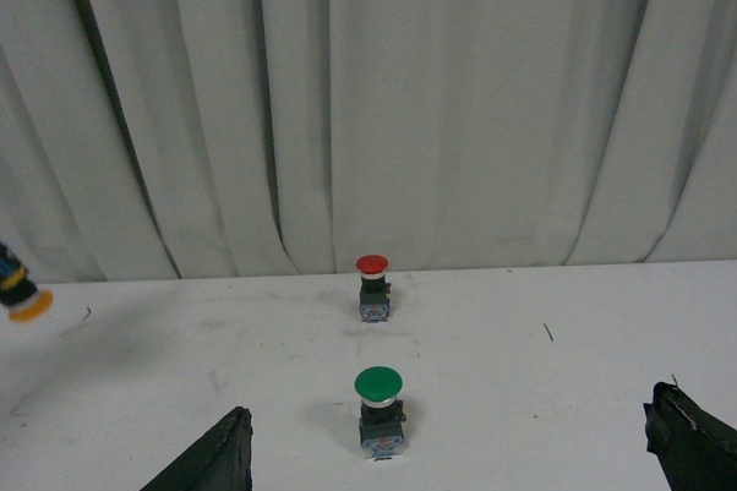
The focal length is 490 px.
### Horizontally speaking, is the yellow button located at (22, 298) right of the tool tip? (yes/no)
No

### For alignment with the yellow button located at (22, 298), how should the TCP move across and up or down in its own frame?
30.9 centimeters left and 12.5 centimeters down.

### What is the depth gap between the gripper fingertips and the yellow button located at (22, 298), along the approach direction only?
Approx. 26.3 centimeters.

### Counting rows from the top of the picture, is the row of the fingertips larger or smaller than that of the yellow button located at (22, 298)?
Larger.

